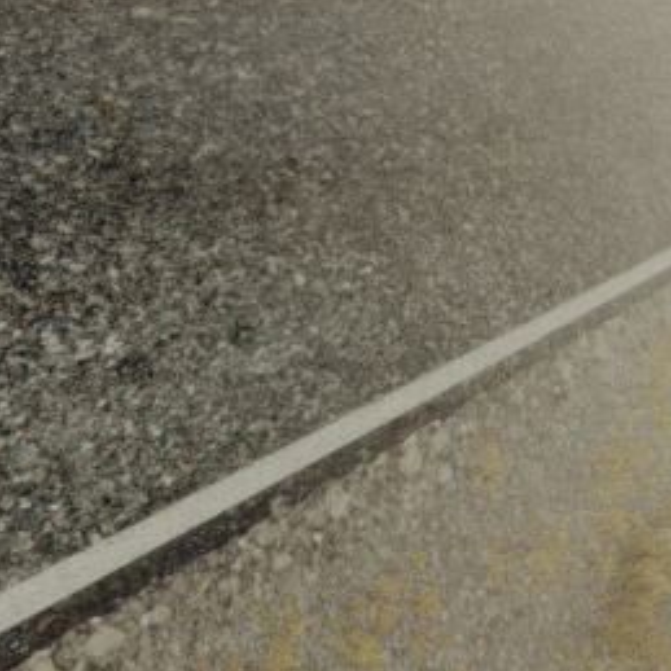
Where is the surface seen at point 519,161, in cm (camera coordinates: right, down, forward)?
(172, -169, 795)

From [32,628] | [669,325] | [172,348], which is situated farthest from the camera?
[669,325]

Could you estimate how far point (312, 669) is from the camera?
5457mm

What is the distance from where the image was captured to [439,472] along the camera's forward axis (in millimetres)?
6547

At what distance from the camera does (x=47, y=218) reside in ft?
15.3

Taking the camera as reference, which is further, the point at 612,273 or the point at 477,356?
the point at 612,273

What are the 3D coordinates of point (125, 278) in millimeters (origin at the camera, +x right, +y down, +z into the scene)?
(-1286, -362, 4948)

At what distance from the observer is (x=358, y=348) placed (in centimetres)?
610

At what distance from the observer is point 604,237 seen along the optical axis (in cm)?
860

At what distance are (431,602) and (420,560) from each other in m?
0.26

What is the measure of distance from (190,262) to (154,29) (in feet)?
5.65

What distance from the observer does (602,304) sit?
327 inches

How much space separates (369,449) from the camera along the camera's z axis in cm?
607

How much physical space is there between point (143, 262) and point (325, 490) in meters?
1.95

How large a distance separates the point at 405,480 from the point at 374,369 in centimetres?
81

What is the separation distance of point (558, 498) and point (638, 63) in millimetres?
5676

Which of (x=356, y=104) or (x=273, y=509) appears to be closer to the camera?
(x=273, y=509)

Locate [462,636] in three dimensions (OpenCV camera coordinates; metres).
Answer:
(0.81, 1.96, 6.30)

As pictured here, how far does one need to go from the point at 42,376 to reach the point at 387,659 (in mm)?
2920

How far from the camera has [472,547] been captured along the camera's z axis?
658 centimetres

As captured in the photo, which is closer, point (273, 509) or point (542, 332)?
point (273, 509)

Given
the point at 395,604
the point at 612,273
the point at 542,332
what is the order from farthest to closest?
the point at 612,273, the point at 542,332, the point at 395,604

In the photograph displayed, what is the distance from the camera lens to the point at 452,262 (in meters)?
6.97
